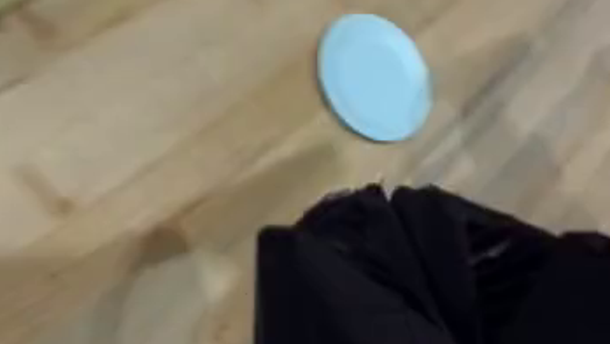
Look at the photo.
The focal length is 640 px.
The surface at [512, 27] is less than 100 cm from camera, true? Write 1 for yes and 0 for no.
1

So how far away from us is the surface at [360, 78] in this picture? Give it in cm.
53.8 cm

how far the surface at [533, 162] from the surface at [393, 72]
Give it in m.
0.179 m

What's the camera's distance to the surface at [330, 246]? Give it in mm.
166 mm

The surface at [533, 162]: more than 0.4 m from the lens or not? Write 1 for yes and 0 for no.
1

